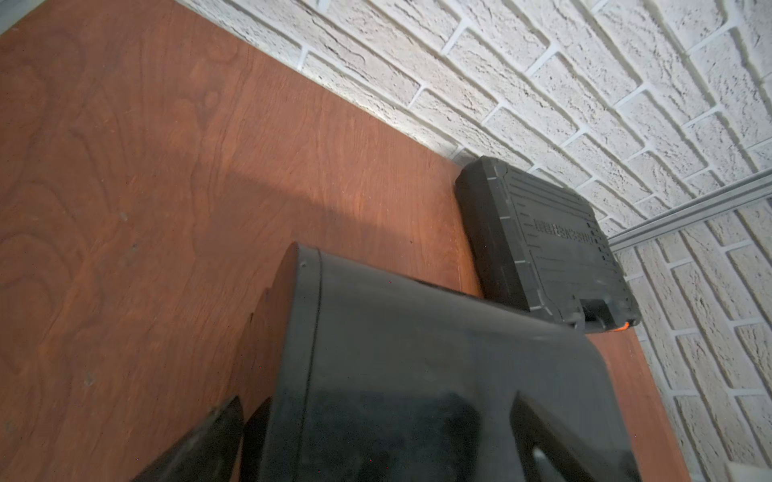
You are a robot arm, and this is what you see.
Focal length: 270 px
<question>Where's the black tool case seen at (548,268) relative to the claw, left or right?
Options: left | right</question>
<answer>right</answer>
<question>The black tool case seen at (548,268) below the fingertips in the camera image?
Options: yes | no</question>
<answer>no</answer>
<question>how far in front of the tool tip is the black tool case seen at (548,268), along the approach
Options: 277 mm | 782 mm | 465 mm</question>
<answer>277 mm</answer>
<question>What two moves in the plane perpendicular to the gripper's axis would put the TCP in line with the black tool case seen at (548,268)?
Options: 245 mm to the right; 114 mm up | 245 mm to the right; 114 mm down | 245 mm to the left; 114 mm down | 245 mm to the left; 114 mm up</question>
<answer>245 mm to the right; 114 mm down</answer>
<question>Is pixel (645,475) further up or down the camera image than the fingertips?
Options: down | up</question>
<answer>down</answer>
